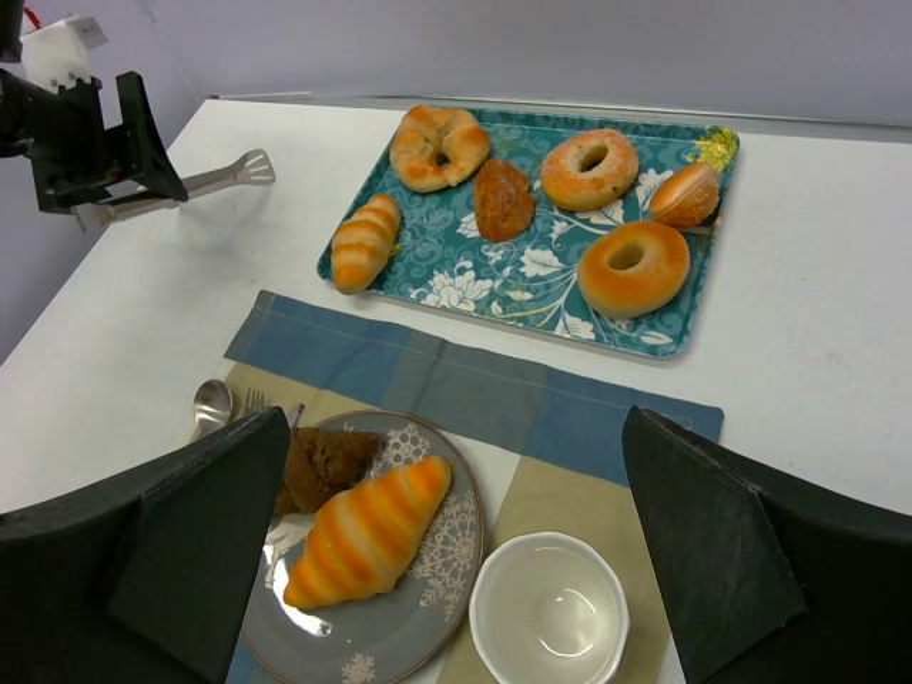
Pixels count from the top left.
The round grey snowflake plate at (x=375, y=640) lies to the gripper's left.
The dark brown pastry at (x=505, y=203) is positioned to the gripper's right.
Measured at the fingertips, my distance to the tray at (x=517, y=281) is 0.399 m.
Taken left-right from the claw, the placemat at (x=533, y=426) is located 0.066 m right.
